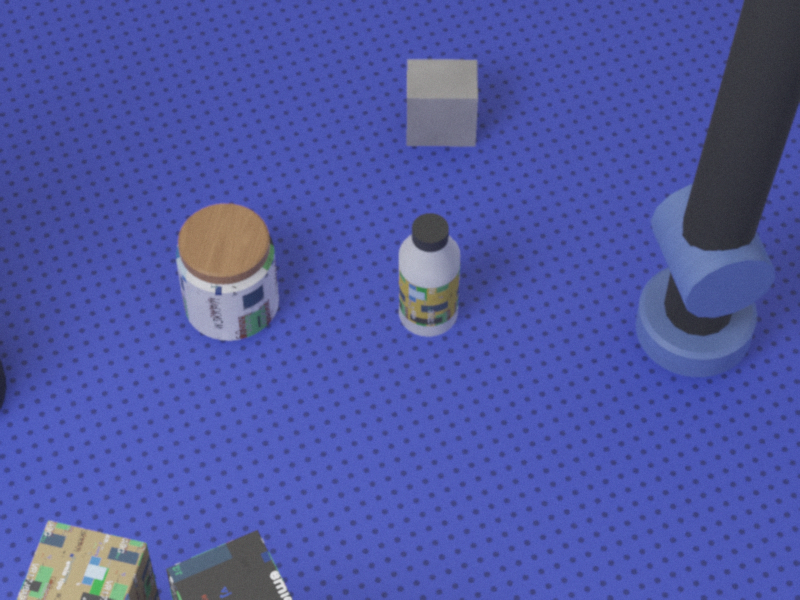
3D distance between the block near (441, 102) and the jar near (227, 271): 0.3 m
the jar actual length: 0.1 m
